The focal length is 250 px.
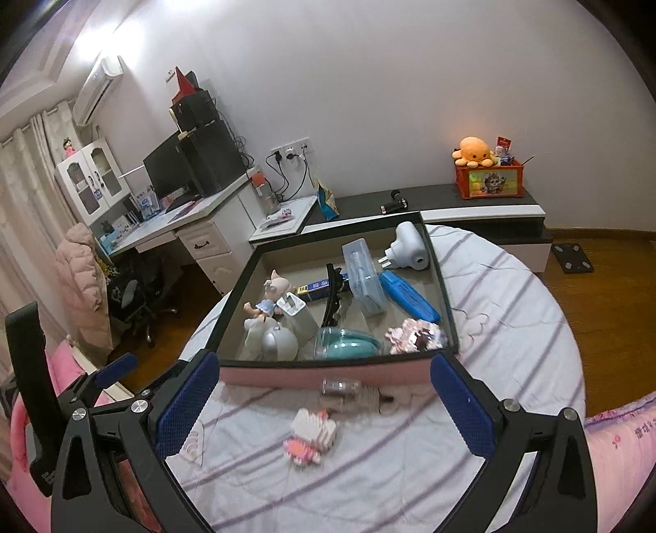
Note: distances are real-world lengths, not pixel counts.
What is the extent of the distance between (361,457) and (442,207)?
3.494ft

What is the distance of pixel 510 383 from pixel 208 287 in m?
2.14

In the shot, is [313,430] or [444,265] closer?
[313,430]

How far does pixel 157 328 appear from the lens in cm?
178.2

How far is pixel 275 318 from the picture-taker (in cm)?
36.0

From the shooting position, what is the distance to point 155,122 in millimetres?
1270

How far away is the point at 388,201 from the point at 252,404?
1130 mm

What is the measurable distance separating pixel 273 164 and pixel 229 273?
67.7cm

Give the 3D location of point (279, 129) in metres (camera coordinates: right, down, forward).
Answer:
(-0.241, -0.834, 1.200)

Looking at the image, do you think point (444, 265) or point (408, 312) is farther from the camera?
point (444, 265)

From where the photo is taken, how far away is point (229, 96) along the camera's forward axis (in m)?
1.09

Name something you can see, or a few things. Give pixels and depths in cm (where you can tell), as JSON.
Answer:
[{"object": "pink brick kitten", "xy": [310, 436], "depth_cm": 19.6}, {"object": "low dark cabinet", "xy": [450, 200], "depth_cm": 101.9}, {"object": "clear small bottle", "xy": [349, 395]}, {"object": "orange toy box", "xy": [488, 179], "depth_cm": 88.2}]

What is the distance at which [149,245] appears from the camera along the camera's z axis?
4.320 feet

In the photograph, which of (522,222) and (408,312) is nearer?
(408,312)

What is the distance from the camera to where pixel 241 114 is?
116.3cm

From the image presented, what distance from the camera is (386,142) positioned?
3.664ft

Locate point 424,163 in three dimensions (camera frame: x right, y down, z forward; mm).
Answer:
(525, -608, 1128)

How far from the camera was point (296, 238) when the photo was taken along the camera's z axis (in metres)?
0.41
